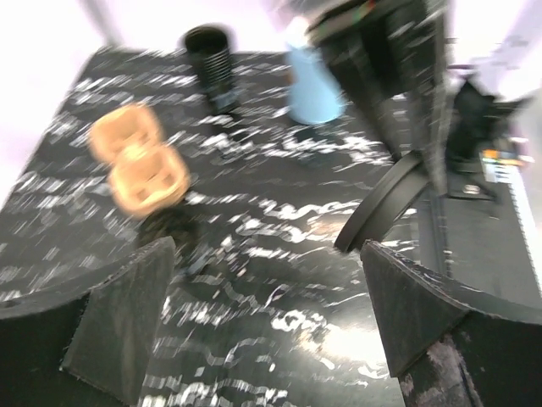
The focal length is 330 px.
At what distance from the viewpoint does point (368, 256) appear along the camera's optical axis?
141 mm

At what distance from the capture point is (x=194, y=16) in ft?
2.41

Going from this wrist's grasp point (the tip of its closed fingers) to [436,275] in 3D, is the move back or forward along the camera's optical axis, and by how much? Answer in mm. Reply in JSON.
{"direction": "back", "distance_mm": 47}

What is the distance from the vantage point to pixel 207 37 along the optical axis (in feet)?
1.88

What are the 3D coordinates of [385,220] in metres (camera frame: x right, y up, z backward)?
(0.069, -0.008, -0.202)

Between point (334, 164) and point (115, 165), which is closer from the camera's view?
point (115, 165)

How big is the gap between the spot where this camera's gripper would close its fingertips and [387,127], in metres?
0.12

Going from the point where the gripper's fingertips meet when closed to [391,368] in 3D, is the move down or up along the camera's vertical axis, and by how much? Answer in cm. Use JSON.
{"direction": "down", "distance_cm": 3.7}

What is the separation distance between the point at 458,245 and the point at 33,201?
711mm

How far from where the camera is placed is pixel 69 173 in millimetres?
604

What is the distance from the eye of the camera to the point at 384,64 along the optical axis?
182 millimetres

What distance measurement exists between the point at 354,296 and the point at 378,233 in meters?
0.29

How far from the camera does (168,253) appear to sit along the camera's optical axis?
5.64 inches

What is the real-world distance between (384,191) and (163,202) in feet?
1.22

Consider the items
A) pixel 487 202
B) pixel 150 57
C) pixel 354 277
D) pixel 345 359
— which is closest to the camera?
pixel 345 359

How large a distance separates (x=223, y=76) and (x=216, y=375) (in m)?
0.47

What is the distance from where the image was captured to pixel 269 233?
0.52 m

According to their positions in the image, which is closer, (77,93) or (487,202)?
(487,202)

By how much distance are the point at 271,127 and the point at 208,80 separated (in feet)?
0.46

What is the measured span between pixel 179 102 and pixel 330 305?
1.620 feet

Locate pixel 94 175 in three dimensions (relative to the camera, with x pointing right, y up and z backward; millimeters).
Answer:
(-324, 56, -598)

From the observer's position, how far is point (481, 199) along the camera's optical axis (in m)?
0.52

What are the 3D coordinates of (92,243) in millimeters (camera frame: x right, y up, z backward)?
(-291, -60, -531)

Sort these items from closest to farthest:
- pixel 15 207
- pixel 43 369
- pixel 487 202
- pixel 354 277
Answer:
pixel 43 369, pixel 354 277, pixel 487 202, pixel 15 207

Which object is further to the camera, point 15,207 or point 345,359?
point 15,207

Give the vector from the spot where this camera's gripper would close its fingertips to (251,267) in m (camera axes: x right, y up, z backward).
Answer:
(-0.030, -0.072, -0.347)

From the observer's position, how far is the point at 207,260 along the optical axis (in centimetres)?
50.5
